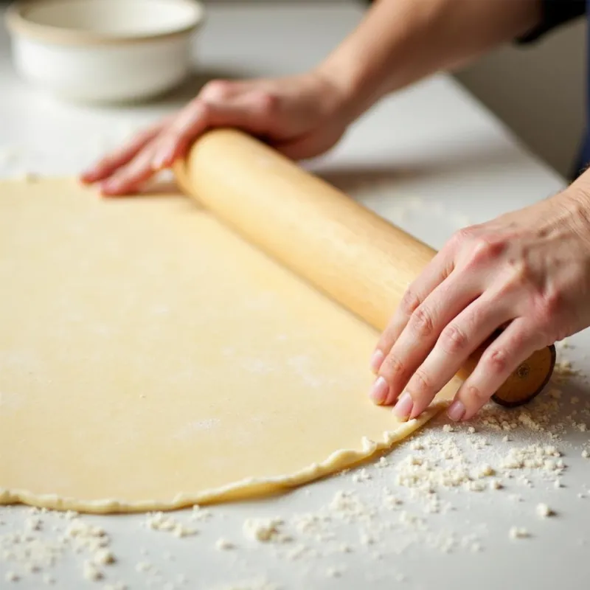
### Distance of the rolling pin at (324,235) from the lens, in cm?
87.4 cm

